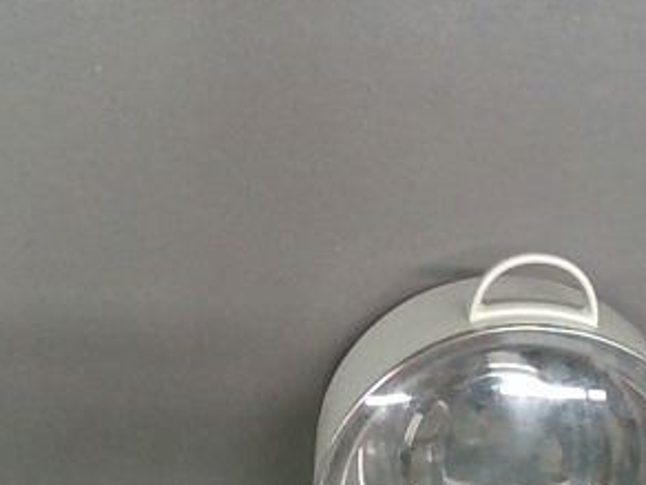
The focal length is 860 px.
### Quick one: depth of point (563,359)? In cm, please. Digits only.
52.7

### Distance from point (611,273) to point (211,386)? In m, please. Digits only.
0.291

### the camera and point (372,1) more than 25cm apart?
yes

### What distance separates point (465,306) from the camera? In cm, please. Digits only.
51.2

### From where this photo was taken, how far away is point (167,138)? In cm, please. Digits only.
58.3

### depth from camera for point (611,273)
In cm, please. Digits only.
58.4

